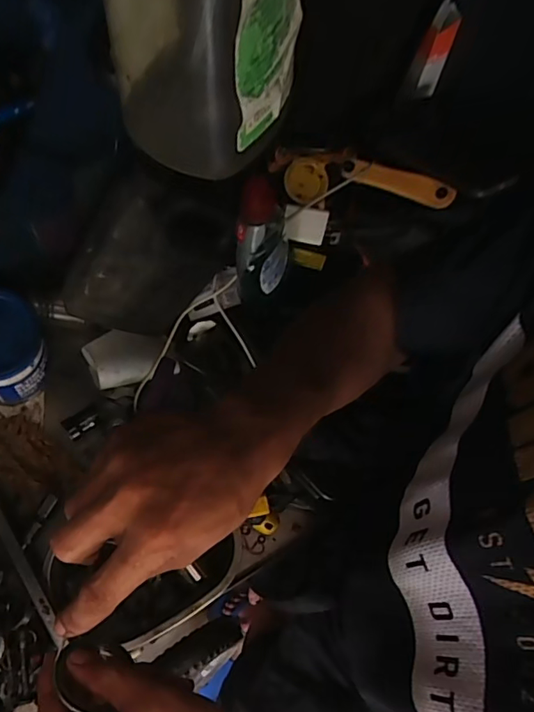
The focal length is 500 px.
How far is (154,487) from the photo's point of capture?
0.248m

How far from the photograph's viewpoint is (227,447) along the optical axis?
11.22 inches

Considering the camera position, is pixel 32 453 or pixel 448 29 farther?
pixel 448 29

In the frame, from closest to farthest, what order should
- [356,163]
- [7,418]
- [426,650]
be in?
[426,650] < [7,418] < [356,163]

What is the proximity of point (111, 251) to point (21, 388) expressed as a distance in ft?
0.619

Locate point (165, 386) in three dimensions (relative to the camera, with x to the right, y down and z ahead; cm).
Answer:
(-13.0, 4.2, 62.2)

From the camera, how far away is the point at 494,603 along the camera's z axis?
27.4 cm

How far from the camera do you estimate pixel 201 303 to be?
2.047 ft

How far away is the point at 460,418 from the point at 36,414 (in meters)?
0.473

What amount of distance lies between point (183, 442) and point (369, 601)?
23.3 centimetres

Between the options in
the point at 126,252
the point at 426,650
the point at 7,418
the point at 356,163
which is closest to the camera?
the point at 426,650

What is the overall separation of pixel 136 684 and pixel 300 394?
0.203 m

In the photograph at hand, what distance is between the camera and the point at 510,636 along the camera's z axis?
26.1 cm

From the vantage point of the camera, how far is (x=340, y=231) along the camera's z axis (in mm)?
652

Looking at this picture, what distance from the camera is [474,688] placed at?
27.5cm

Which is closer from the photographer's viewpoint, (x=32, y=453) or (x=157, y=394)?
(x=32, y=453)

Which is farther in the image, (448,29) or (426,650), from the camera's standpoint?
(448,29)

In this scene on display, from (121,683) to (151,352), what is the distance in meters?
0.435

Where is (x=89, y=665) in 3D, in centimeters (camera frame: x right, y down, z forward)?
(-10.4, 18.1, 24.9)

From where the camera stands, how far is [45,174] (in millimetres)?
513

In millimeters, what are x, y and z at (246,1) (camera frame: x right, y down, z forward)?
(-9, -95, 171)

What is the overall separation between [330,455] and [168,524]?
1.138 ft

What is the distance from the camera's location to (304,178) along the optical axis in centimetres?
66.3
